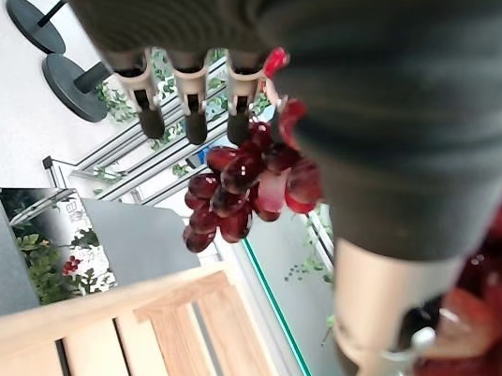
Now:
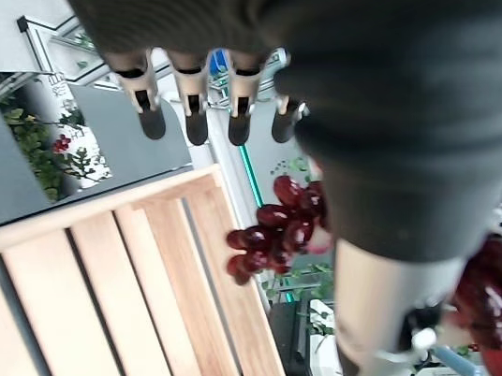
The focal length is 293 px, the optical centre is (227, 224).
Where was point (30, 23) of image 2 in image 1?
[54, 161]
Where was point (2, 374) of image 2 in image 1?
out of view
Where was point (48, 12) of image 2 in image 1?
[72, 154]
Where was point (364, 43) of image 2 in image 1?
on the gripper
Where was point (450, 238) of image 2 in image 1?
on the gripper
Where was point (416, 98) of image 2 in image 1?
on the gripper
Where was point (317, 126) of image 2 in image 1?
on the gripper
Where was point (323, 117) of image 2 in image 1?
on the gripper
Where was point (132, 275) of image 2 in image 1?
out of view
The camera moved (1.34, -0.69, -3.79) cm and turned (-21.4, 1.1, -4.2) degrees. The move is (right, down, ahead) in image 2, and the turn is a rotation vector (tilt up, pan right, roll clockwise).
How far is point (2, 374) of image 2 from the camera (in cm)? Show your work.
In image 1: out of view, so can't triangulate
Estimated depth ≈ 23.9 cm
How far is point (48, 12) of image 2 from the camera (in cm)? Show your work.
In image 1: (72, 154)
Lens distortion: small
Without the rotation = (72, 154) rotated by (21.4, -1.1, 4.2) degrees = (45, 3)
Shift in y = 3 − 12 = -9 px, too small to triangulate
Estimated depth ≈ 105.0 cm
